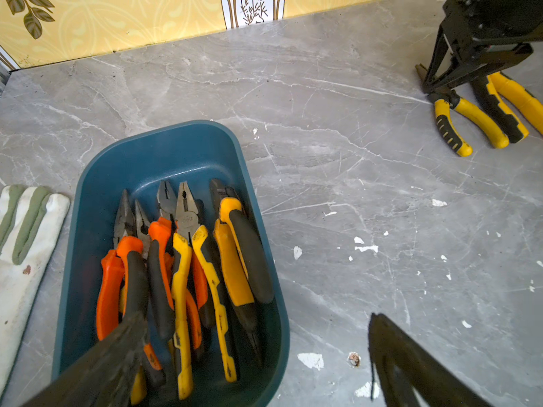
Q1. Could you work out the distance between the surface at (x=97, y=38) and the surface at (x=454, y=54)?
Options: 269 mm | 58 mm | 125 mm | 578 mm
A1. 578 mm

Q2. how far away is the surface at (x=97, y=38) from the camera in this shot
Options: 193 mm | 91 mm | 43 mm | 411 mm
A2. 411 mm

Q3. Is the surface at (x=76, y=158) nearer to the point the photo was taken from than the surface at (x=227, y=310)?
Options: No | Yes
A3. No

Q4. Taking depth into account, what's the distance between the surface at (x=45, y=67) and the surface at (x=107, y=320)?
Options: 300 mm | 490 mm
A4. 490 mm

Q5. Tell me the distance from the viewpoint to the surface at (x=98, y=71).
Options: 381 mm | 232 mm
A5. 381 mm

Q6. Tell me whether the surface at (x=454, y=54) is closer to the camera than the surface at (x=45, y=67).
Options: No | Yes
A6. Yes

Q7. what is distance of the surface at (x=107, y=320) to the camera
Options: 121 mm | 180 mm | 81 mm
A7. 180 mm

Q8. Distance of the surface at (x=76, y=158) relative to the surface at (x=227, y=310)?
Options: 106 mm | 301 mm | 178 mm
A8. 301 mm

